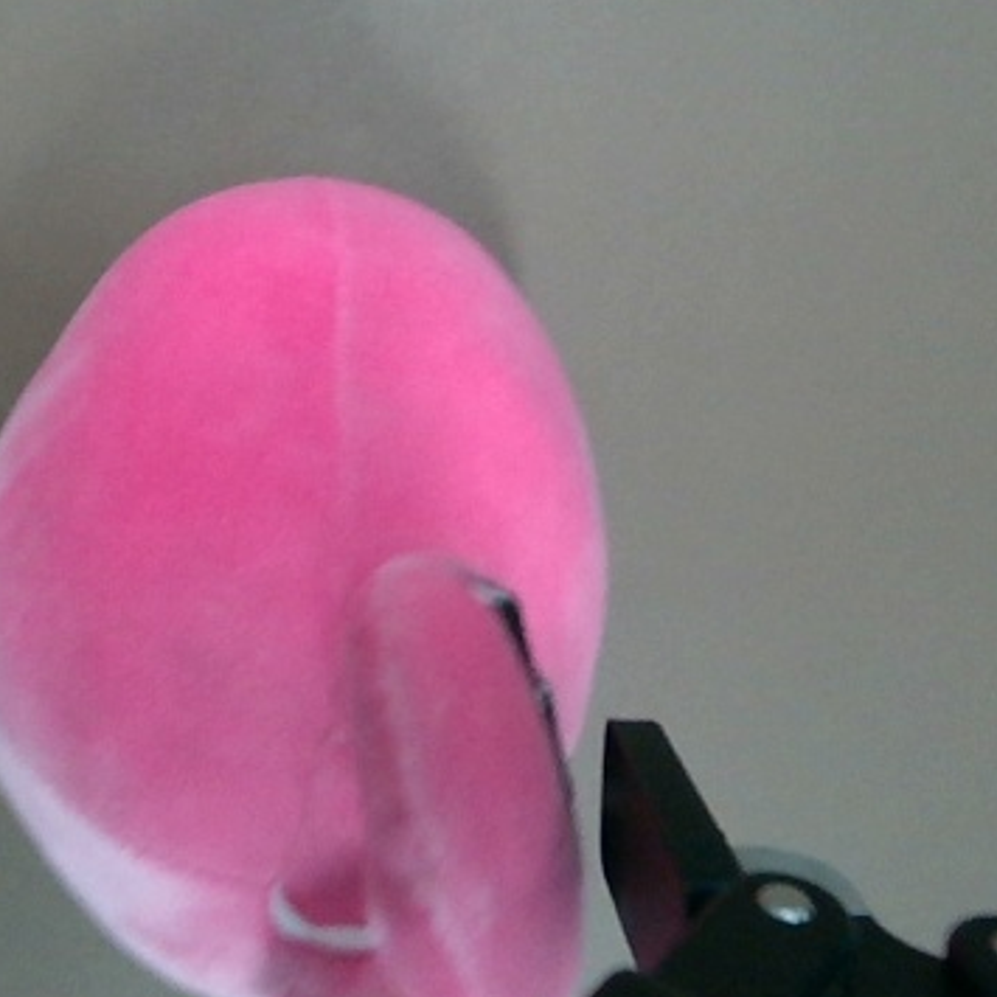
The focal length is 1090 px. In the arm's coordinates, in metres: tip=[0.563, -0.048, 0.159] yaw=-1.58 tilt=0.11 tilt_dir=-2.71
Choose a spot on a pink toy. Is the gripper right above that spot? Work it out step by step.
Pink toy: at (290, 506)
Spot straight below the gripper: (285, 769)
Offset right in the image ≈ 0.002 m
Offset up in the image ≈ 0.033 m
Image right, in the arm's axes = (cos(yaw), sin(yaw)) = (cos(-1.58), sin(-1.58)) = (-0.009, -1.000)
Image up, in the arm's axes = (-sin(yaw), cos(yaw)) = (1.000, -0.009)
Move = offset right × image right + offset up × image up = 0.002 × (-0.009, -1.000) + 0.033 × (1.000, -0.009) = (0.033, -0.002) m
New position = tip + move = (0.563, -0.048) + (0.033, -0.002) = (0.596, -0.050) m
Distance to move = √(0.033² + (-0.002)²) = 0.033 m
Lined up (within 0.02 m)? 0.033 ≥ 0.02, so no
